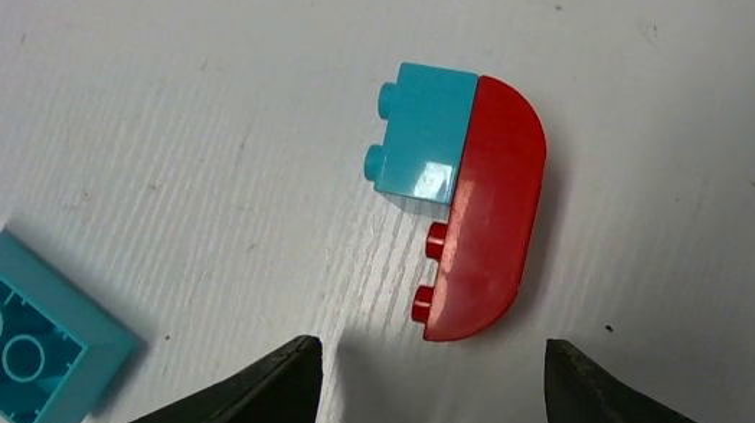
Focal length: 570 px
Q: Judging by the photo, are the gripper fingertips left of the red rounded brick @ x=487, y=212 or right of it?
A: left
Q: Should the cyan brick @ x=425, y=140 go down or up in the frame in order to reach the red rounded brick @ x=487, y=212?
A: down
Q: In the direction the gripper is pointing, would moving 5 cm take the fingertips beyond the cyan brick @ x=425, y=140? Reply YES or NO.
A: YES
